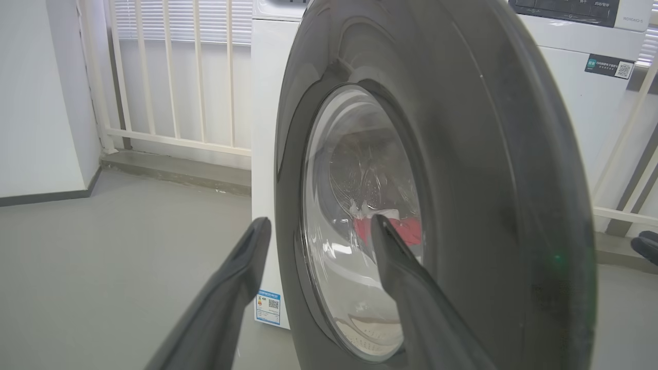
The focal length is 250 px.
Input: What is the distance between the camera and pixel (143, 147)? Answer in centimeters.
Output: 150.0 centimeters.
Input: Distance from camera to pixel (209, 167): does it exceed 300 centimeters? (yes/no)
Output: No.
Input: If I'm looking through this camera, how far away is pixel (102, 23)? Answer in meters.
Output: 1.199 meters.
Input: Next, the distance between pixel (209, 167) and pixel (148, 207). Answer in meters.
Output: 0.437 meters.
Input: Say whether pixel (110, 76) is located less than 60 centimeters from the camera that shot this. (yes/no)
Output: No.
